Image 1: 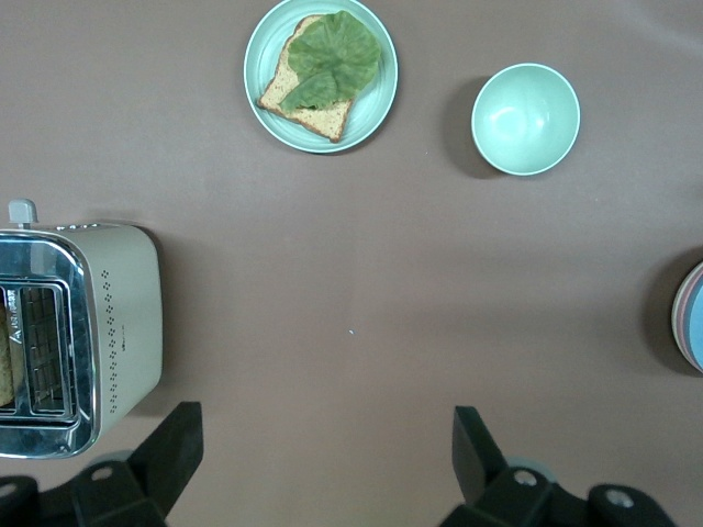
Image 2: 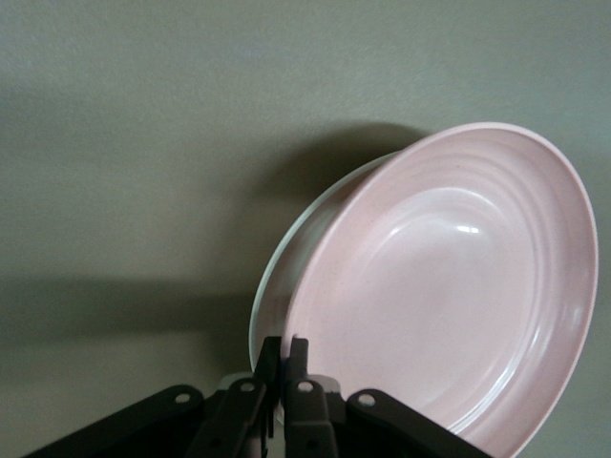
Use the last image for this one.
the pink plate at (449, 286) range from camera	200 mm
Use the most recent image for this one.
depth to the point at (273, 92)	172 mm
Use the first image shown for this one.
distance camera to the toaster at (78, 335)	439 mm
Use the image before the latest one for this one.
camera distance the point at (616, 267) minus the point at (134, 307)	84 mm
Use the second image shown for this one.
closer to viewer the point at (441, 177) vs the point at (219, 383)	the point at (441, 177)
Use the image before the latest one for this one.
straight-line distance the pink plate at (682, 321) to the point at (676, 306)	21 mm
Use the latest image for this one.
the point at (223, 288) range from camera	194 mm
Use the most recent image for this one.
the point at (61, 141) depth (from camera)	153 mm
